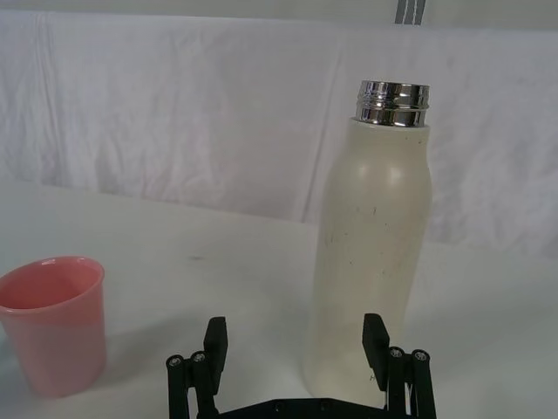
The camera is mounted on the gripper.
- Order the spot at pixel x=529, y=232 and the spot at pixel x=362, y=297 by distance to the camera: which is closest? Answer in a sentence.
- In the depth comparison of the spot at pixel x=529, y=232 and the spot at pixel x=362, y=297, the closer one is the spot at pixel x=362, y=297.
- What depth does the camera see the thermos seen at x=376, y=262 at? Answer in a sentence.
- The thermos seen at x=376, y=262 lies at roughly 0.20m from the camera.
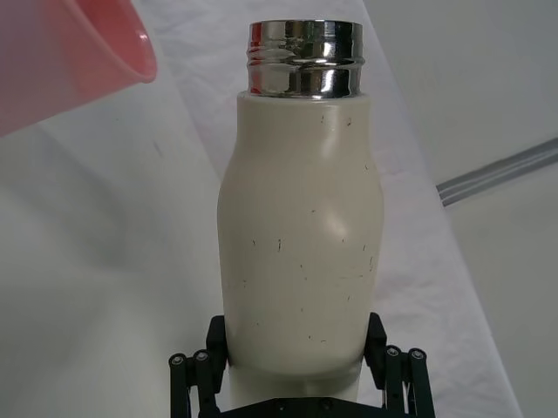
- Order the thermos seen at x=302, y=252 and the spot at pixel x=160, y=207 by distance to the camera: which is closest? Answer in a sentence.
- In the depth comparison of the thermos seen at x=302, y=252 and the spot at pixel x=160, y=207, the closer one is the thermos seen at x=302, y=252.
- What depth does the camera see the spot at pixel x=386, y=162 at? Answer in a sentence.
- The spot at pixel x=386, y=162 lies at roughly 0.55m from the camera.
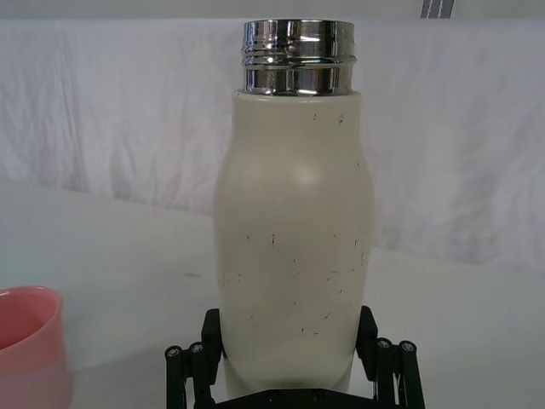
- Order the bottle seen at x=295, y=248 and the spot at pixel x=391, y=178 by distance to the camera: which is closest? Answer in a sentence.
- In the depth comparison of the bottle seen at x=295, y=248 and the spot at pixel x=391, y=178, the closer one is the bottle seen at x=295, y=248.
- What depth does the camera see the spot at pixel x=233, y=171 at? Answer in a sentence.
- The spot at pixel x=233, y=171 lies at roughly 0.12m from the camera.
